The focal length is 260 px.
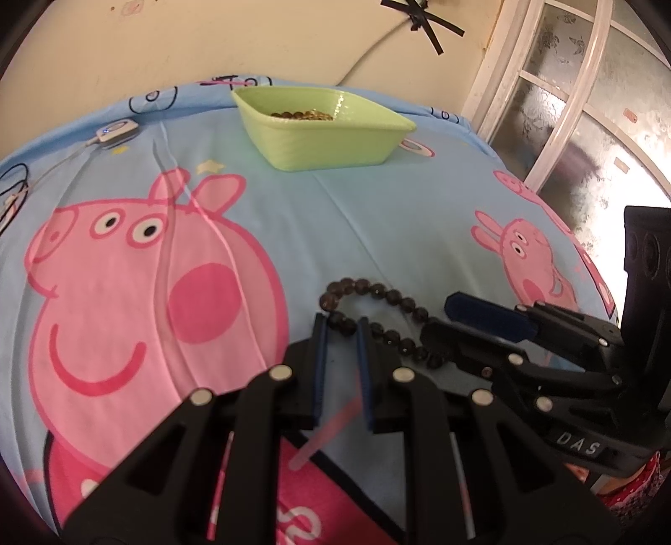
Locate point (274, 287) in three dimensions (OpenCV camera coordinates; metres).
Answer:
(-0.035, 0.012, 0.138)

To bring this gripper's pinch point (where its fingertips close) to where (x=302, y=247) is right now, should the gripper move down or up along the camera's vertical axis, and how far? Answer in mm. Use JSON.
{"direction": "up", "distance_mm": 47}

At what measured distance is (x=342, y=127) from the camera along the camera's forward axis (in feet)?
0.631

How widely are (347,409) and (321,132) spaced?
19.3cm

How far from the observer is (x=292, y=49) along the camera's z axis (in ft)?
1.035

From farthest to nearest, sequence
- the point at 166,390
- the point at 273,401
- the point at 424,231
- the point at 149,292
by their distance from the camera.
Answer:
the point at 424,231
the point at 149,292
the point at 166,390
the point at 273,401

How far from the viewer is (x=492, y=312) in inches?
5.02

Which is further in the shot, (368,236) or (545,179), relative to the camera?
(545,179)

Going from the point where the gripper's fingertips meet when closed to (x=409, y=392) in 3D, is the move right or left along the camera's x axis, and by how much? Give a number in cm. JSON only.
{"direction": "right", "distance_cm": 2.2}

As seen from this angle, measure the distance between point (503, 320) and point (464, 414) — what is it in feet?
0.269

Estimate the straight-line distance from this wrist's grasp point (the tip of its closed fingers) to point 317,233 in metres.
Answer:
0.072

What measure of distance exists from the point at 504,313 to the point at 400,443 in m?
0.089

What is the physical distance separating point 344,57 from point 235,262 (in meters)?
0.440

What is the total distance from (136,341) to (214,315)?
1.85 inches

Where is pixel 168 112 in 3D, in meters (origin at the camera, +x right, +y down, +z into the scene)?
(-0.253, -0.229, 0.271)

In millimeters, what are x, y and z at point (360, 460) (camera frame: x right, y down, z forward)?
(9, 84, 89)

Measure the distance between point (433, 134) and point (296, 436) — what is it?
0.508 m

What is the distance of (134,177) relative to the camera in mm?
175

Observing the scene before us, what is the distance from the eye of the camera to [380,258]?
171mm

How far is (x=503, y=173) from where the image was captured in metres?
0.391

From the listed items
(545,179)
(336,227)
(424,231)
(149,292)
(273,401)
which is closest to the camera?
(273,401)

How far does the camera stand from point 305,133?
7.27 inches

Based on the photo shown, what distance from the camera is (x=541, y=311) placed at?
0.390ft

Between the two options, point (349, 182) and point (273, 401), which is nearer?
point (273, 401)

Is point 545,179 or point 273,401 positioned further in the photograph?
point 545,179

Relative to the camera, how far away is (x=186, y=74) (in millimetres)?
268

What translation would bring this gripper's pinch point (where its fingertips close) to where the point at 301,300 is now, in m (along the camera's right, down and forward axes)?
(-0.019, -0.017, 0.006)
